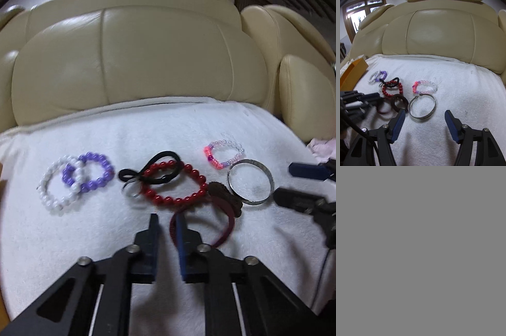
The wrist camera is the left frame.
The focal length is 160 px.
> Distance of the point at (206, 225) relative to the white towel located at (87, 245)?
That's roughly 10.5 centimeters.
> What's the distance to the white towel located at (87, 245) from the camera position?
Depth: 10.8 centimeters.
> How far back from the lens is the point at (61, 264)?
9.3 centimeters.
